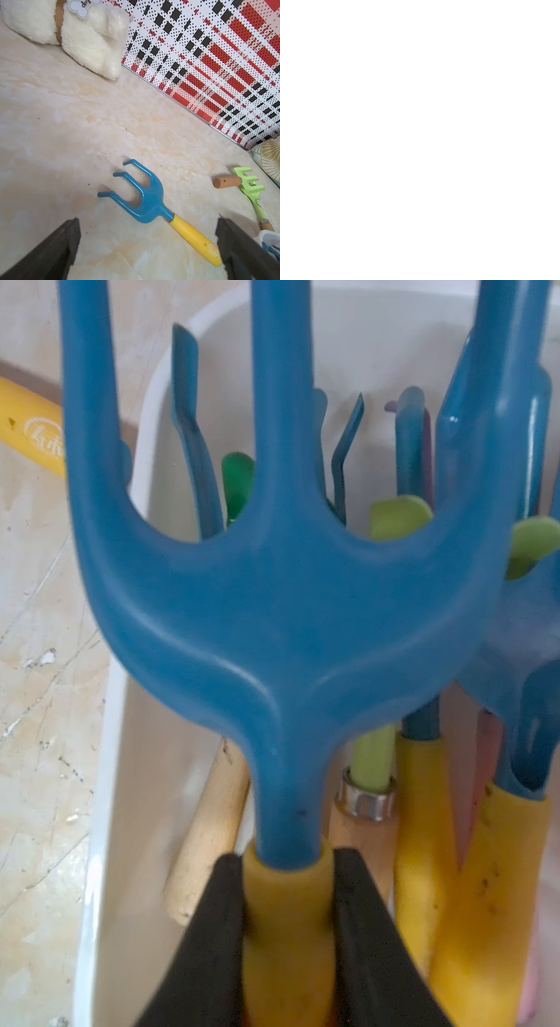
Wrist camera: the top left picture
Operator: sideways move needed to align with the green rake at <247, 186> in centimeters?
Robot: 26 to the right
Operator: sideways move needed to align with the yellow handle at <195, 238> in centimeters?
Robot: 7 to the right
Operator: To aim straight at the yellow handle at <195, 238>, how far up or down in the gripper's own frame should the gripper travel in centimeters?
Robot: 15 down
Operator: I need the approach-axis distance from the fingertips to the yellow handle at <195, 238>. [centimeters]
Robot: 9
